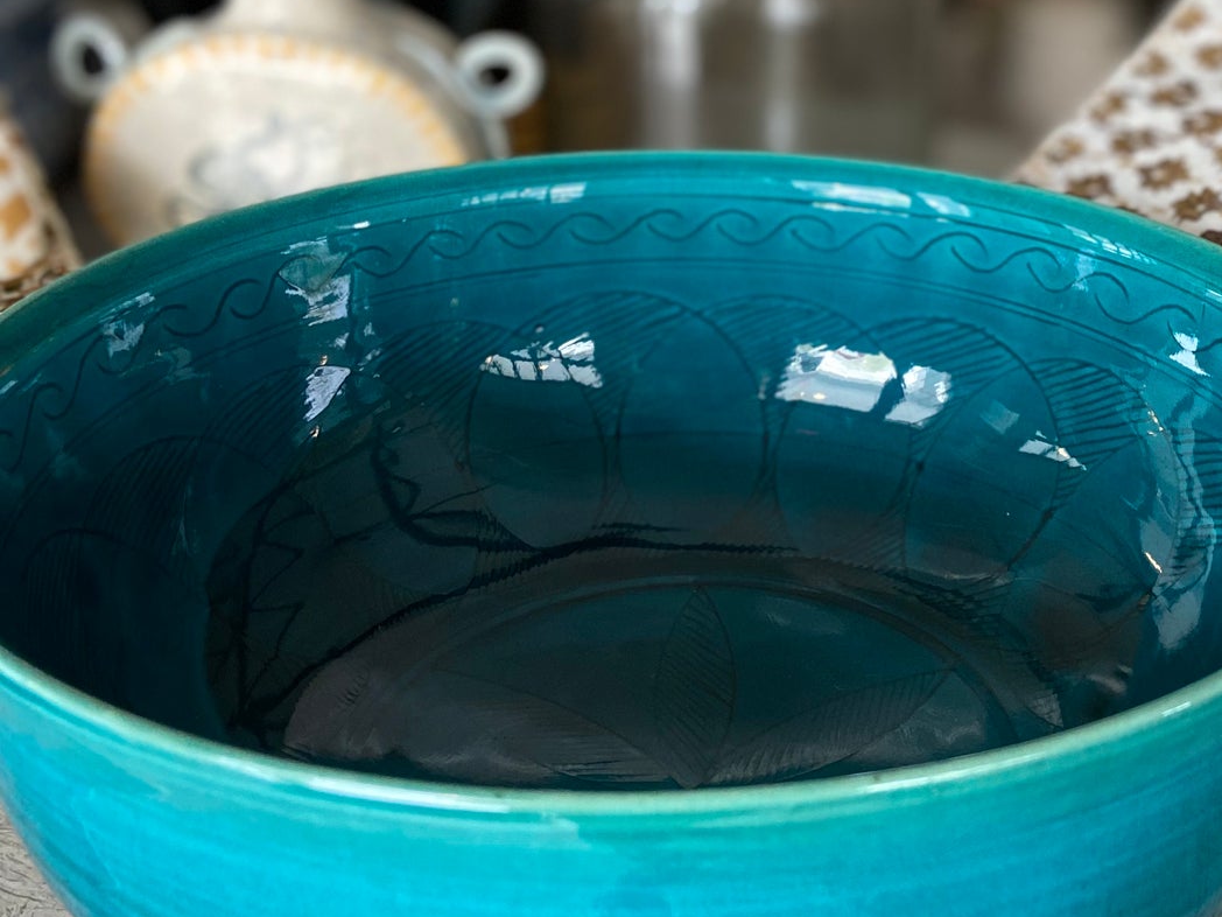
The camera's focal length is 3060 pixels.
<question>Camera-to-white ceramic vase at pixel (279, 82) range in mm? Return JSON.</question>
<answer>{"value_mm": 819}</answer>
